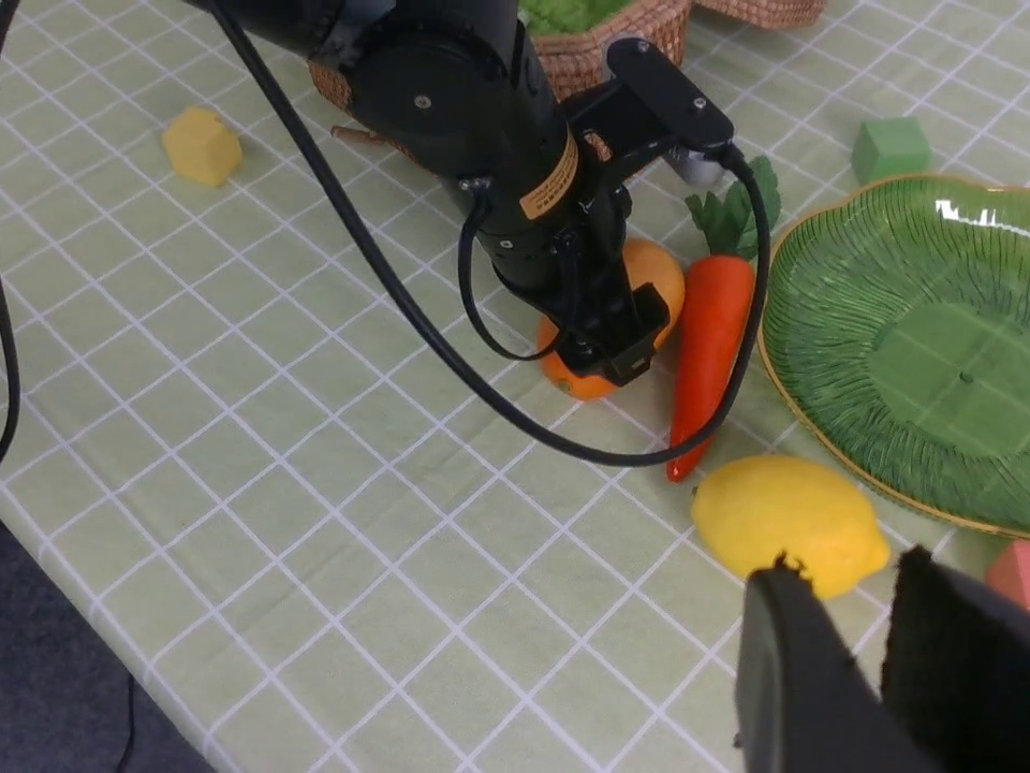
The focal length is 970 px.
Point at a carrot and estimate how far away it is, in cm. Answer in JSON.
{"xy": [712, 318], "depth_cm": 55.0}
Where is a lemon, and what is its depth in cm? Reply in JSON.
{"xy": [779, 506], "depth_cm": 45.1}
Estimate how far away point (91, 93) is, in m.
0.75
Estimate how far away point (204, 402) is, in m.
0.58
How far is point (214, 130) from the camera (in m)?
0.66
